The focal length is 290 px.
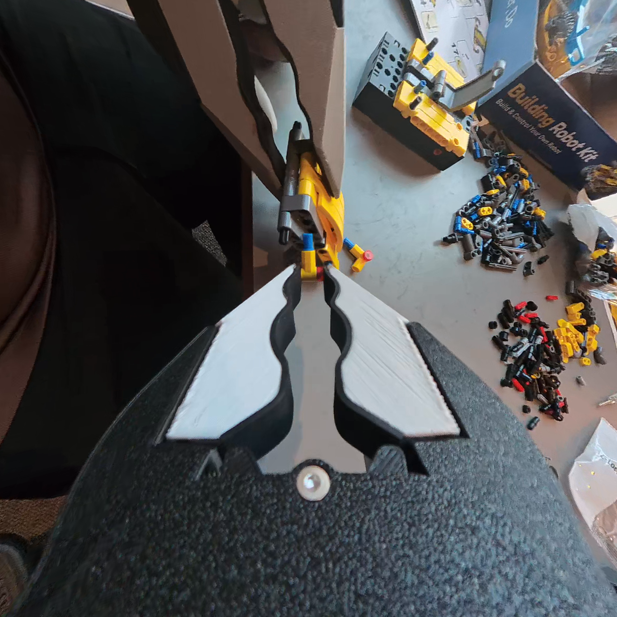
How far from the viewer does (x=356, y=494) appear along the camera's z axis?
0.05 metres

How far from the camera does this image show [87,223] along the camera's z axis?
0.23 meters

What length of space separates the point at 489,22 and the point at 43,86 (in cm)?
45.4

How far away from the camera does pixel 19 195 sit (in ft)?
0.62

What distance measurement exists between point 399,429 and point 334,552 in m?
0.03

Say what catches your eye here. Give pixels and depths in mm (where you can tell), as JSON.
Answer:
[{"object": "blue kit box", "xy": [552, 117], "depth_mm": 277}, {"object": "assembly", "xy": [317, 207], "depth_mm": 140}, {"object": "red pin", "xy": [321, 274]}]

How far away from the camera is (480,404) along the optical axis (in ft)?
0.23

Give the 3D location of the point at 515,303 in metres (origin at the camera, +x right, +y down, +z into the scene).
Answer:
(0.212, -0.006, 0.289)

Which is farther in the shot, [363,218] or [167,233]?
[167,233]

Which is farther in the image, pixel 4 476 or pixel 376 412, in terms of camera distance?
pixel 4 476

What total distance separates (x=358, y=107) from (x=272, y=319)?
222 millimetres

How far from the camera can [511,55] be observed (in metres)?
0.27

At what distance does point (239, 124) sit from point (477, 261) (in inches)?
9.60

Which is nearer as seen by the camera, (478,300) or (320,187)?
(320,187)

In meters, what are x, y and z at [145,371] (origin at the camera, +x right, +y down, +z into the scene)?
(-0.131, 0.050, 0.241)

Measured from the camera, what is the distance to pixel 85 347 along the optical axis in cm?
22.2

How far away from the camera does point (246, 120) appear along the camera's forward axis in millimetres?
129

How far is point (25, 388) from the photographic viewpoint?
0.670 feet
